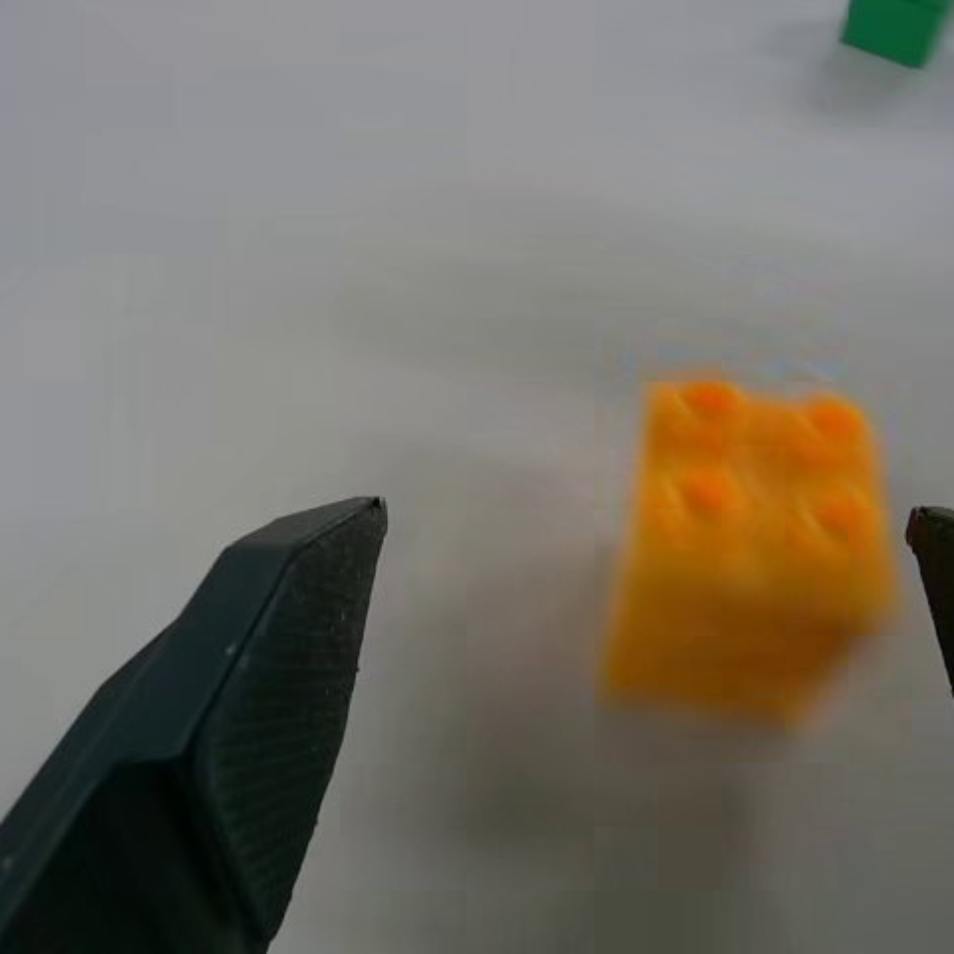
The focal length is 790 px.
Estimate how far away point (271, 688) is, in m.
0.07
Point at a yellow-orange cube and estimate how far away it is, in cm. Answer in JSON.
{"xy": [756, 567], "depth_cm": 9.5}
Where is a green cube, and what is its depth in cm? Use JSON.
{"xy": [901, 30], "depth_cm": 25.4}
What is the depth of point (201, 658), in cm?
6.1
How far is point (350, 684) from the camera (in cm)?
8.8
